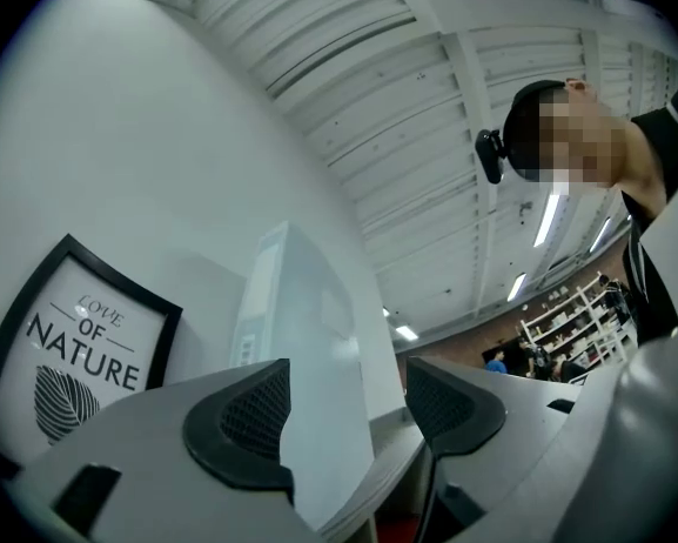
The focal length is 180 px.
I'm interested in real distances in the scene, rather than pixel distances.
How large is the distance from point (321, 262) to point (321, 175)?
3.069 feet

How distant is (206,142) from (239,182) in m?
0.121

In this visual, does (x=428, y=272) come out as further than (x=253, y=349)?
Yes

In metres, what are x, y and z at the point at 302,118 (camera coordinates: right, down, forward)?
(-0.260, -1.075, 1.011)

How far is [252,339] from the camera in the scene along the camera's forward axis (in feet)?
0.463

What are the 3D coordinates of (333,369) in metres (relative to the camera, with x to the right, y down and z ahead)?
(-0.008, 0.125, 0.208)

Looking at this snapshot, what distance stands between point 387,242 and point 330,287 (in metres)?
1.849

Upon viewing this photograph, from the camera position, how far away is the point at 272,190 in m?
0.453

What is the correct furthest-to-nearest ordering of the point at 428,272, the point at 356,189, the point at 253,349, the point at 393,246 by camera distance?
the point at 428,272 > the point at 393,246 > the point at 356,189 > the point at 253,349

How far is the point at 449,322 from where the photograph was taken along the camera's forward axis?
4.214 m

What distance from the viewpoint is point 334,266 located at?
601 mm

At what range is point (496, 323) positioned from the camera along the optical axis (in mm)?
3527

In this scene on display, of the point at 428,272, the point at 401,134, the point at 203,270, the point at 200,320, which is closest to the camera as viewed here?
the point at 200,320

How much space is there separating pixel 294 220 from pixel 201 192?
27.2 centimetres

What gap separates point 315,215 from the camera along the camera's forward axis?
0.653 meters

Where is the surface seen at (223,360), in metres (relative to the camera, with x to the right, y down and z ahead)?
(-0.142, 0.108, 0.183)

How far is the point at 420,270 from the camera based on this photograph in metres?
2.452

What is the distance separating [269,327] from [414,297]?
3262 millimetres

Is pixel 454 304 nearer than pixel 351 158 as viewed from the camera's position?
No

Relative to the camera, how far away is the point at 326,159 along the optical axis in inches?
49.91

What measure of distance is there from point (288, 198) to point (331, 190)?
61.4cm

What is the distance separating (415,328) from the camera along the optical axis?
4.236 m

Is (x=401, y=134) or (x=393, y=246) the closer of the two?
(x=401, y=134)
